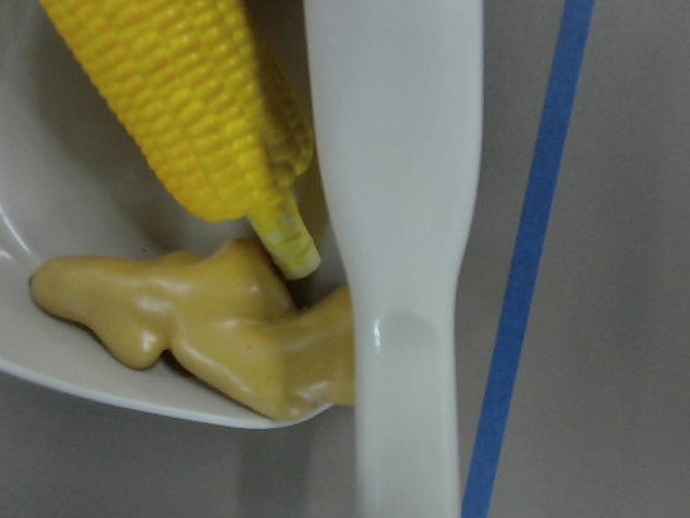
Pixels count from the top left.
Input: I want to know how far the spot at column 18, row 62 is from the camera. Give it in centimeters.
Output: The spot at column 18, row 62 sits about 20.9 cm away.
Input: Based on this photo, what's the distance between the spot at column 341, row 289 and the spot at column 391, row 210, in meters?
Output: Close to 0.072 m.
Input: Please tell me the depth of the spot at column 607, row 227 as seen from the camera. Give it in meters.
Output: Around 0.208 m.
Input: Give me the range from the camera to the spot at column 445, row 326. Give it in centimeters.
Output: Roughly 12.4 cm from the viewpoint.
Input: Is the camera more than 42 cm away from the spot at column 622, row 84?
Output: No
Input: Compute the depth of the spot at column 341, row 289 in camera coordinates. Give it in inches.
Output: About 7.5 in from the camera.
